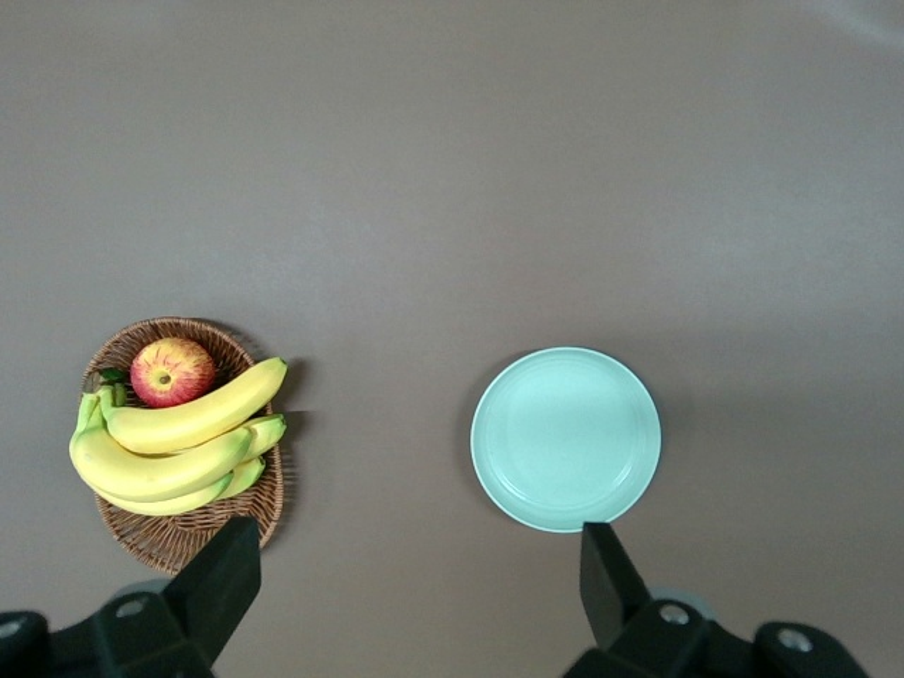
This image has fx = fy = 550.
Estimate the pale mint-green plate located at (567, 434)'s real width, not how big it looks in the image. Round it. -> 20 cm
